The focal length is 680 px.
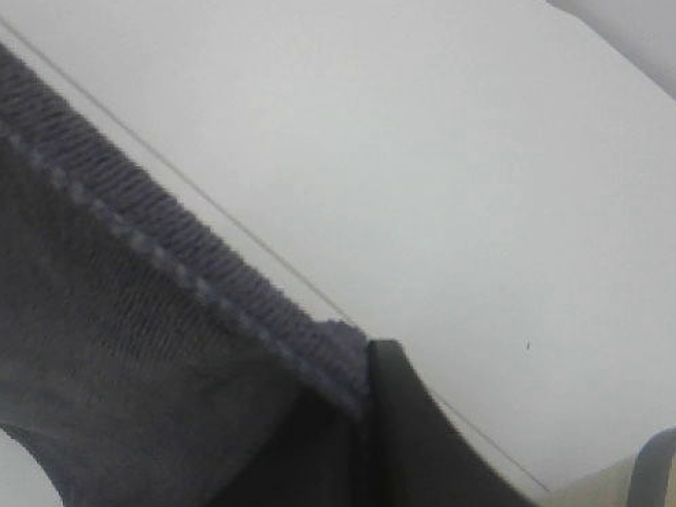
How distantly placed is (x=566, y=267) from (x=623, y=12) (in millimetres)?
262

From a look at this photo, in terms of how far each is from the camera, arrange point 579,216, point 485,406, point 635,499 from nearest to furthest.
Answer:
point 635,499 → point 485,406 → point 579,216

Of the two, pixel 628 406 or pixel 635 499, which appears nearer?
pixel 635 499

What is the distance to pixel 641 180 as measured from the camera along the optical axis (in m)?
0.581

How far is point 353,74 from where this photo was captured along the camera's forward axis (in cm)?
50.5

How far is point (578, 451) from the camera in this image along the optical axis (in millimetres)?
455

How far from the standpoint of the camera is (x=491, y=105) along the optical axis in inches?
21.66

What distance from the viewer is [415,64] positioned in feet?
1.755

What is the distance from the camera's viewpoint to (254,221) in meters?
0.434

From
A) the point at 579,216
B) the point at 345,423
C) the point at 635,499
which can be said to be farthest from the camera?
the point at 579,216

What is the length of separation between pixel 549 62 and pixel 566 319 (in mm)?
246

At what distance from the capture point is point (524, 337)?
0.470 metres

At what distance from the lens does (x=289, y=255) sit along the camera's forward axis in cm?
43.5

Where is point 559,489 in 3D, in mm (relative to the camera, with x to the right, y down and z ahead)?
(131, 140, 412)

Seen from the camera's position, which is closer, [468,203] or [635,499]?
[635,499]

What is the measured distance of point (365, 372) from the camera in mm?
104

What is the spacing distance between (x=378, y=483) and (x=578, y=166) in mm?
516

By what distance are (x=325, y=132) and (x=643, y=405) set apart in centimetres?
29.7

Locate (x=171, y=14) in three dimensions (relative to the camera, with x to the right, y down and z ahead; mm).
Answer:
(-114, -164, 464)

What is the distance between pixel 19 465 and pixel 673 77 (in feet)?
1.968

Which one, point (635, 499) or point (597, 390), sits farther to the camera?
point (597, 390)

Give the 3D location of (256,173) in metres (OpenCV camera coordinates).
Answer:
(-0.053, -0.052, 0.442)

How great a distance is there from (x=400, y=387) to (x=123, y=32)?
1.355 ft
